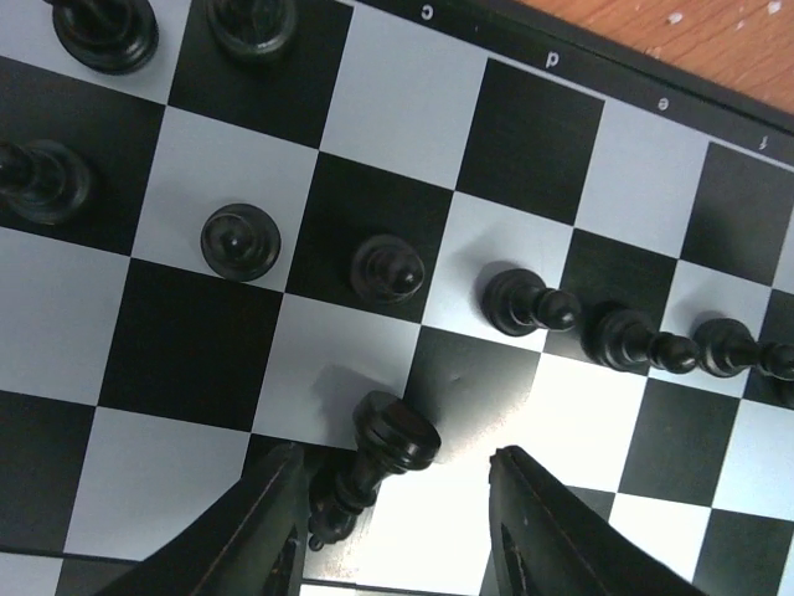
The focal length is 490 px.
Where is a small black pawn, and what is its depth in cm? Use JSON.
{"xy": [241, 239], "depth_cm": 8.1}
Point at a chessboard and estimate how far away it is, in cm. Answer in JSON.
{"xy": [469, 133], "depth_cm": 11.1}
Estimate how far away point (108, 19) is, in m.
0.086
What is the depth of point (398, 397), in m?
0.112
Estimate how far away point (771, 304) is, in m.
0.132
